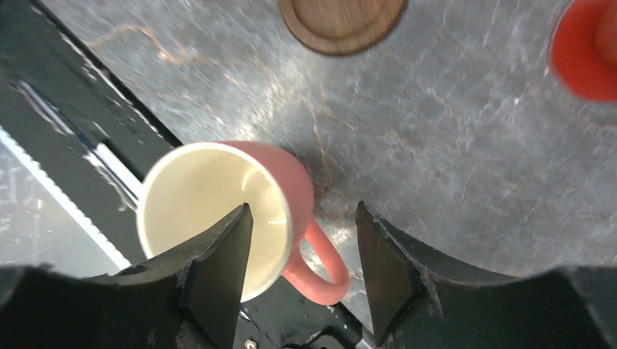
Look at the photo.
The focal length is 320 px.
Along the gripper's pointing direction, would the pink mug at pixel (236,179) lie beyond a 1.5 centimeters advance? yes
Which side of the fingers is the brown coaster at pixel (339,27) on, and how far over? 2.4 centimeters right
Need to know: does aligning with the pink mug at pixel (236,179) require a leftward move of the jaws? yes
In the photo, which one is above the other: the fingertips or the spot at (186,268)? the fingertips
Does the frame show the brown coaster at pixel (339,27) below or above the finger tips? above
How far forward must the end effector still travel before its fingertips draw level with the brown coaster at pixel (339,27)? 13.8 centimeters
